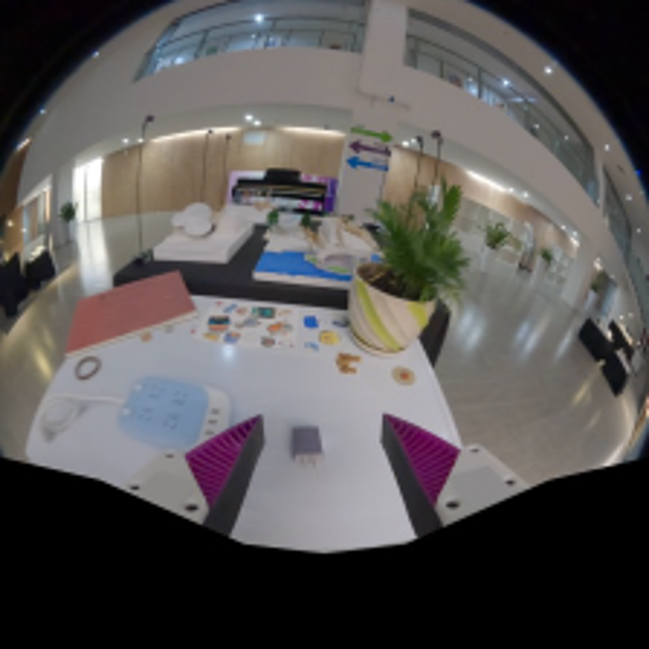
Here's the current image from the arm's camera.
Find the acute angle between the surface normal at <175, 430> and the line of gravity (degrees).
9°.
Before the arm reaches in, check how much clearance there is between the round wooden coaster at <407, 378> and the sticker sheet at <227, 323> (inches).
7.7 inches.
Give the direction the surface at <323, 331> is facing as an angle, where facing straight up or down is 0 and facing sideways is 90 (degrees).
1°.
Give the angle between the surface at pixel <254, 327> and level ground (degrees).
2°.
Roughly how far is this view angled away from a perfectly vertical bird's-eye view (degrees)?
56°.
